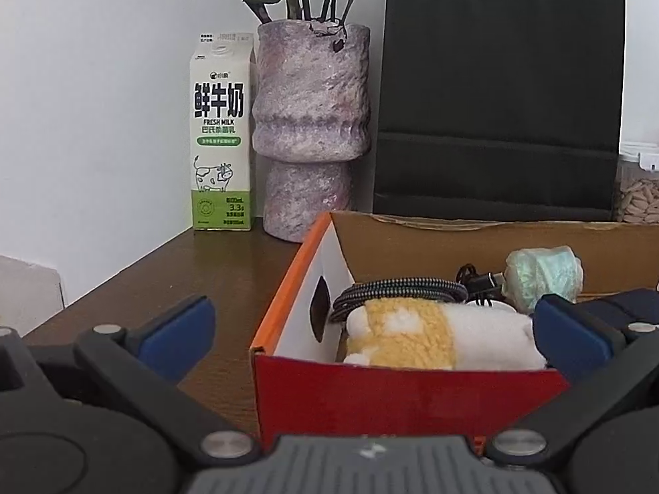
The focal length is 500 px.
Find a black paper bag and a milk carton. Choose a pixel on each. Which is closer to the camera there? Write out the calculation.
Black paper bag: pixel (503, 52), depth: about 49.0 cm
Milk carton: pixel (220, 67), depth: about 54.5 cm
Comparison: 49.0 < 54.5
Closer: black paper bag
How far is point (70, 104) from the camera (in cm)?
69.3
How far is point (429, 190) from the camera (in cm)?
52.1
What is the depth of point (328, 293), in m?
0.348
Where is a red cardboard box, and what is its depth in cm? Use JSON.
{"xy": [306, 393], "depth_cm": 19.5}
